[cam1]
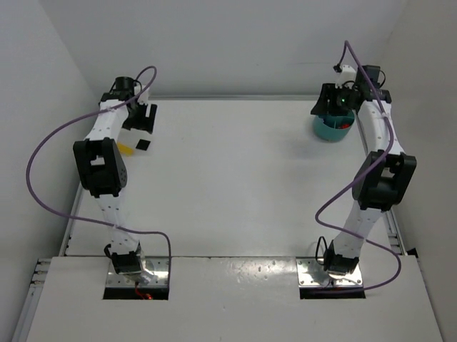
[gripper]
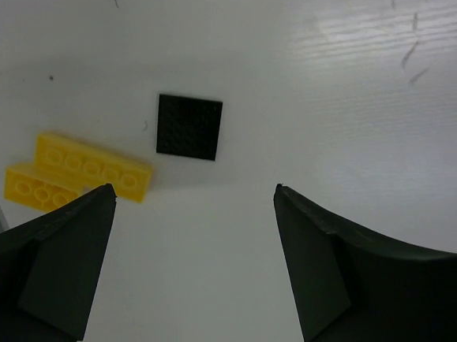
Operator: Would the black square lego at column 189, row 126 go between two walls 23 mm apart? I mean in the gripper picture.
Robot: no
